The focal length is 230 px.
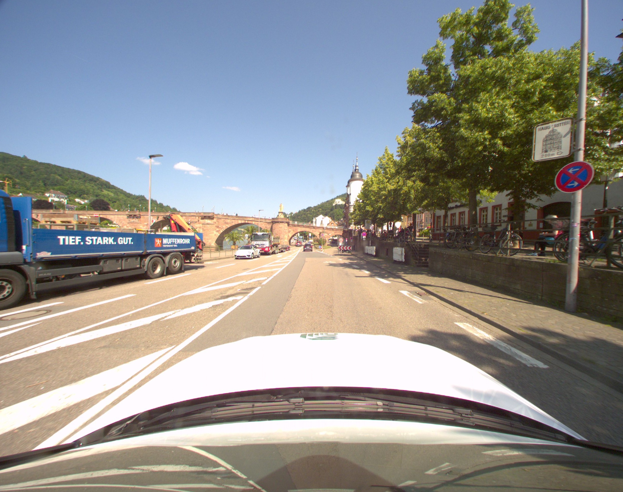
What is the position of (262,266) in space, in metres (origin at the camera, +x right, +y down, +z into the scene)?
(-3.50, 1.43, 15.37)

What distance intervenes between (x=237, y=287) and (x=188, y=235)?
738 cm

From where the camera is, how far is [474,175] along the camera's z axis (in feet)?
28.1

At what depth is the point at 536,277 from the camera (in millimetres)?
5681

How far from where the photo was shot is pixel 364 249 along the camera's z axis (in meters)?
31.7

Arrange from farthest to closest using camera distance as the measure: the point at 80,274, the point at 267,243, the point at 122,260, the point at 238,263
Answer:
1. the point at 267,243
2. the point at 238,263
3. the point at 122,260
4. the point at 80,274

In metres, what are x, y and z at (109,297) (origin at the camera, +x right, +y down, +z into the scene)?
(-6.00, 1.52, 6.76)

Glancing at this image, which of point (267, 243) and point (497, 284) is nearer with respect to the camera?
point (497, 284)

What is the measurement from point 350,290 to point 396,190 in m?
12.1

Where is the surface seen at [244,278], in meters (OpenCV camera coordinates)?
(-3.07, 1.44, 10.05)

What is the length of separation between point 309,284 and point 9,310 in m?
7.94

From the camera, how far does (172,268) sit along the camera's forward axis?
12050 mm

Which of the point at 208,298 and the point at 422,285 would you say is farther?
the point at 422,285

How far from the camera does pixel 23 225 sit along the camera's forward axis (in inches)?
254

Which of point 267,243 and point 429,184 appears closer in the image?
point 429,184

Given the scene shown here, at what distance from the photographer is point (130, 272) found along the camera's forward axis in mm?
9472

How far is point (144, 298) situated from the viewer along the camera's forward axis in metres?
6.59

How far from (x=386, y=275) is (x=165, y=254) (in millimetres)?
10865

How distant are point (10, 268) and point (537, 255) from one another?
46.8 feet

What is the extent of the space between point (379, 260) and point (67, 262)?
1681 cm

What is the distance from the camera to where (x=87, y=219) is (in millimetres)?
7871

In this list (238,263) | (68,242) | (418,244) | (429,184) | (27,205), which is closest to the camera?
(27,205)

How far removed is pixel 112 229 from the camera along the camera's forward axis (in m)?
10.7
